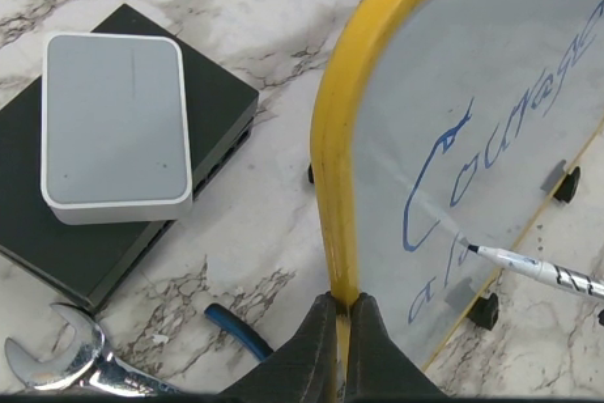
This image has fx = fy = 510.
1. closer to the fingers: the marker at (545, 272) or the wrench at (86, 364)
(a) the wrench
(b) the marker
(b) the marker
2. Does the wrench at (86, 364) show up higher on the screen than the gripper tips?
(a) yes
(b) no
(b) no
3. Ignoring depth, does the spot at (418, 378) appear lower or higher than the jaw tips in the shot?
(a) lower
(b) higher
(a) lower
